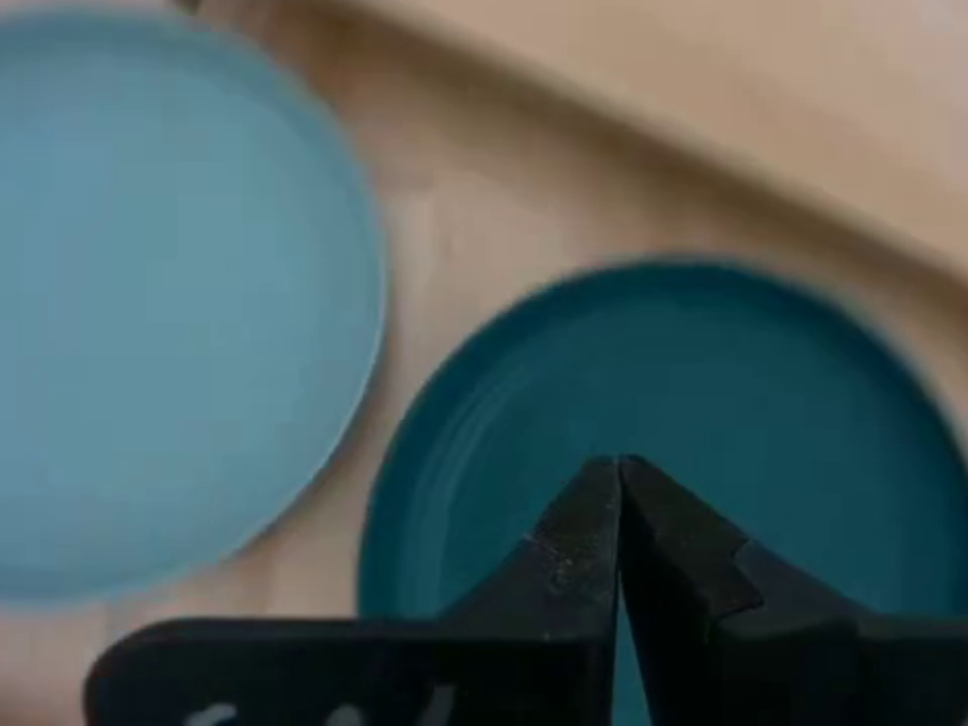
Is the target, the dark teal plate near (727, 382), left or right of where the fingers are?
The answer is right.
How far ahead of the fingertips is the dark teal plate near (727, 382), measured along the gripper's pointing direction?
I'd say 118 mm.
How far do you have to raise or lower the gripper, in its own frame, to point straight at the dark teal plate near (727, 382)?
It's 31 mm down in the gripper's frame.
